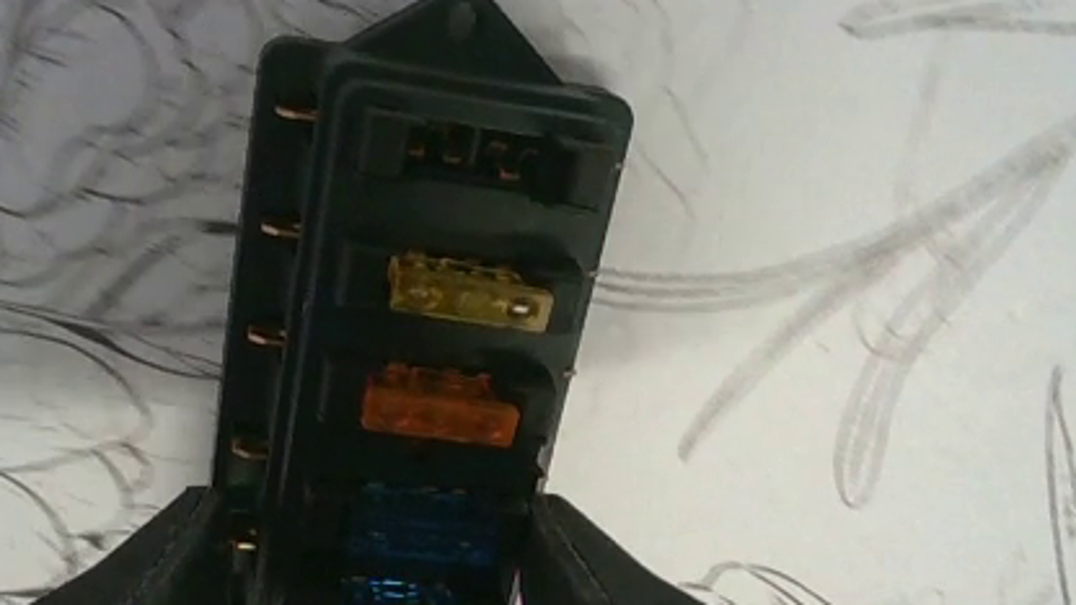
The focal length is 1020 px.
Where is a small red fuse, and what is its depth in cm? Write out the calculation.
Position in the image: (430, 404)
Edge pixels: (366, 397), (518, 414)
Size in pixels = √((518 - 366)² + (414 - 397)²) = 153 px
Physical size ≈ 1.9 cm
Depth = focal length · physical size / size in pixels = 1020 · 1.9 / 153 = 12.7 cm
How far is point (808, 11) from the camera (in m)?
0.14
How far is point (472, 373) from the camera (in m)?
0.13
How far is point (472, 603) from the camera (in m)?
0.14
